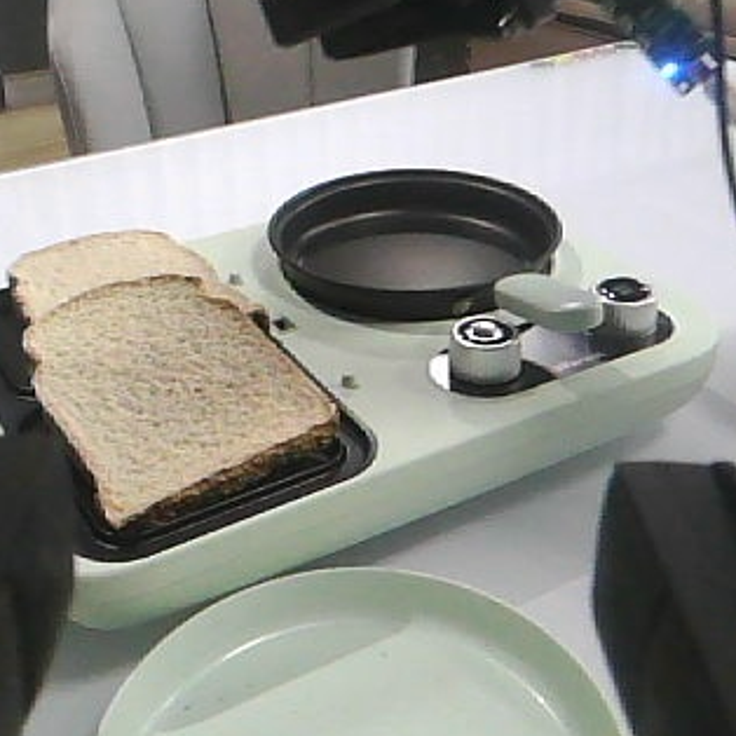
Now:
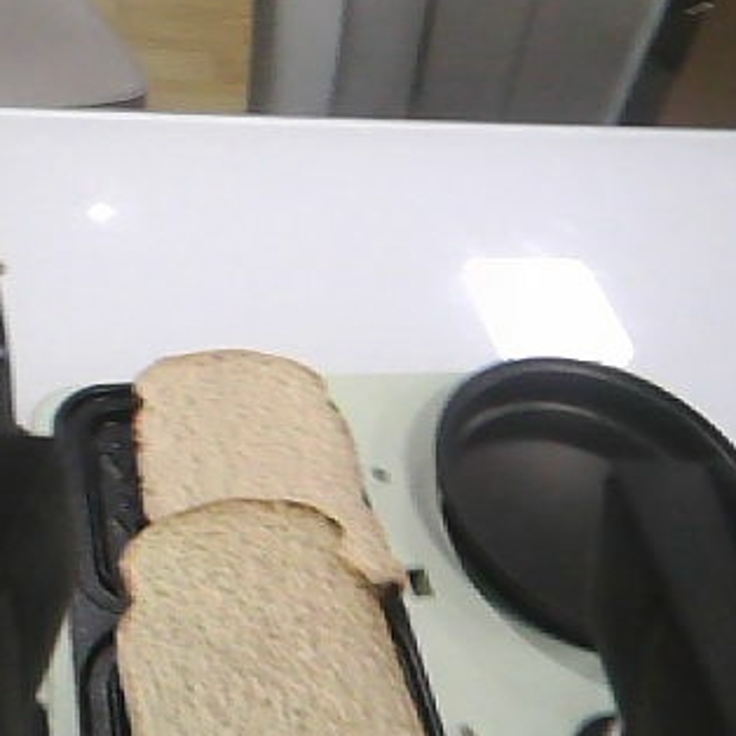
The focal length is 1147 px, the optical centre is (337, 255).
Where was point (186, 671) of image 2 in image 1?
[98, 390]
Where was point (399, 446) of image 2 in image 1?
[245, 260]
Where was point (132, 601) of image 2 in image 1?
[39, 362]
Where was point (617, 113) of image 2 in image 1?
hidden
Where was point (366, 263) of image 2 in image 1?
[201, 212]
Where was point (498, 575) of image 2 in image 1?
[341, 292]
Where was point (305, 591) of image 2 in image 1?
[182, 322]
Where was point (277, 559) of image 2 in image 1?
[152, 310]
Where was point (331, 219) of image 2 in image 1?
[163, 196]
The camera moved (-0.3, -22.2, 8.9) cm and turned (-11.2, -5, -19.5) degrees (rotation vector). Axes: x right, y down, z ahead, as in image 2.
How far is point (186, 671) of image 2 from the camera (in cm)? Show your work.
Same point in image 1: (98, 390)
Lens distortion: small
Corrected for the turn = (98, 390) rotated by (11.2, 5, 19.5) degrees = (206, 99)
Parallax in y = 99 - 671 = -572 px
Pixels from centre = 99 - 255 = -156 px
Depth = (focal length * move down - pixels from centre * move ahead) / parallax = (1147 * (-22.2) - (-156) * 8.9) / (-572) = (-25463.4 - (-1388.4)) / (-572) = -24075 / (-572) = 42.1 cm
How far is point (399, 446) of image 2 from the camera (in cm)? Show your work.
Same point in image 1: (245, 260)
Lens distortion: small
Corrected for the turn = (245, 260) rotated by (11.2, 5, 19.5) degrees = (385, 23)
Parallax in y = 23 - 446 = -423 px
Pixels from centre = 23 - 255 = -232 px
Depth = (focal length * move down - pixels from centre * move ahead) / parallax = (1147 * (-22.2) - (-232) * 8.9) / (-423) = (-25463.4 - (-2064.8)) / (-423) = -23398.6 / (-423) = 55.3 cm
